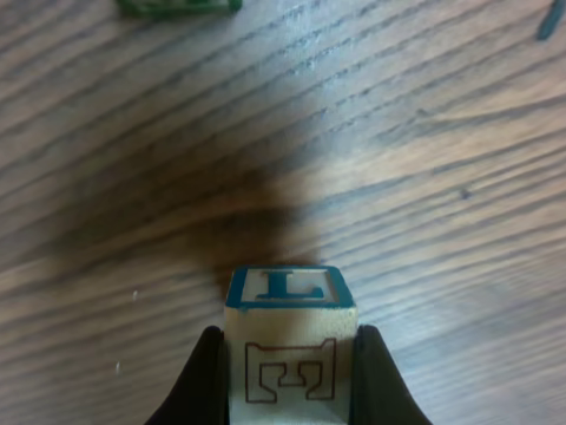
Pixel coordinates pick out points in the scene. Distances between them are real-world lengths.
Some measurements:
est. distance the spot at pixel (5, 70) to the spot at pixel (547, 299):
18.5 centimetres
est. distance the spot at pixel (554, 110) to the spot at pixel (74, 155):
14.5 centimetres
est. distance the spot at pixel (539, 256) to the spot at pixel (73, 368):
16.2 centimetres
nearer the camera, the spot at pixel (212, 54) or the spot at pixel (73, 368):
the spot at pixel (212, 54)
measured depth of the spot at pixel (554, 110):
11.7 centimetres
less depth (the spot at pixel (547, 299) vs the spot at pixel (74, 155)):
the spot at pixel (74, 155)
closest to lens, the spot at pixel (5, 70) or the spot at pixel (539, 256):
the spot at pixel (5, 70)
